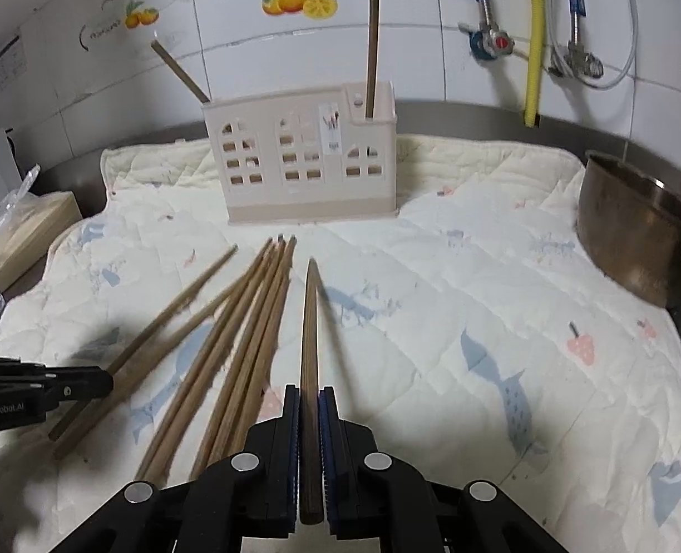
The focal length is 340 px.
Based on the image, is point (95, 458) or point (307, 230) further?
point (307, 230)

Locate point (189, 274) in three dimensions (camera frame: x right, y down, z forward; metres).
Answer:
(-0.141, -0.004, 0.300)

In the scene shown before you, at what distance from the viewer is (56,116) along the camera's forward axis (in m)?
0.44

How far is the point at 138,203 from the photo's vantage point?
1.487 feet

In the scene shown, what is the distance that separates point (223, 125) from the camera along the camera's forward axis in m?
0.31

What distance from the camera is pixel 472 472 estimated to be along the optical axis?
138 millimetres

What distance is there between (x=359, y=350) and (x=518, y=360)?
10.4 centimetres

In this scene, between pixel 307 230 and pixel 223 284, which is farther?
pixel 307 230

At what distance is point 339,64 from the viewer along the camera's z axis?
15.76 inches

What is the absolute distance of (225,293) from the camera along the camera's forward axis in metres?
0.27

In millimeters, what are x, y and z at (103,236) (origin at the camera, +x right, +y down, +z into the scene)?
(-323, -64, 389)

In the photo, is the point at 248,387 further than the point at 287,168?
No

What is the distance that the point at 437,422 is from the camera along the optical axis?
0.541ft

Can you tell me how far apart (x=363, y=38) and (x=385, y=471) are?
47.4cm

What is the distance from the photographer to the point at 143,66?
401mm

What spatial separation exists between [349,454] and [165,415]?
13.7cm

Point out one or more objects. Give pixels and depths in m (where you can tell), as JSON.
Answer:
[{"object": "holder", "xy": [306, 167], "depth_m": 0.333}, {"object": "metal pot", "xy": [640, 233]}]

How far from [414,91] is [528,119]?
16.2 cm
